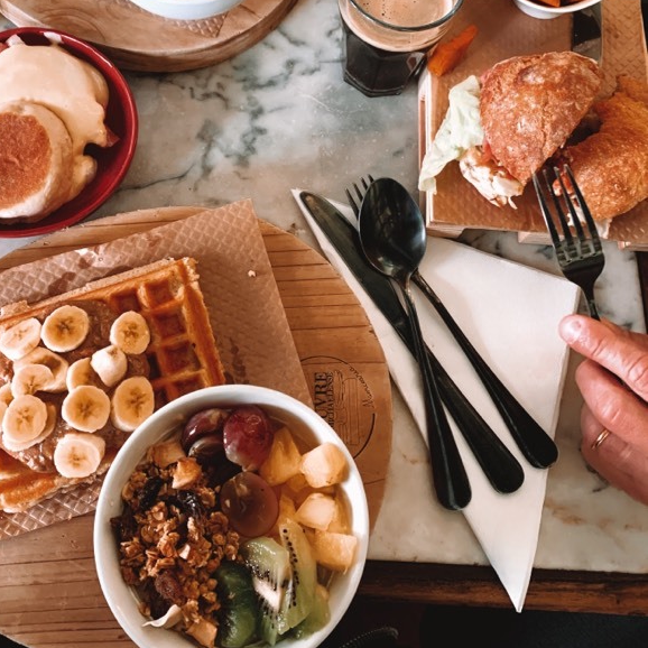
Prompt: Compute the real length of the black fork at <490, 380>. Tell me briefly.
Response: 0.189 m or so.

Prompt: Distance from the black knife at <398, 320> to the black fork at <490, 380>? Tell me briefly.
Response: Estimated: 0.061 m.

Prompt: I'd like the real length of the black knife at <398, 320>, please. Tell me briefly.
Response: Around 0.208 m, longest side.

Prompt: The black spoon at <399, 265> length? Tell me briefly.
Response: 0.199 m end to end.

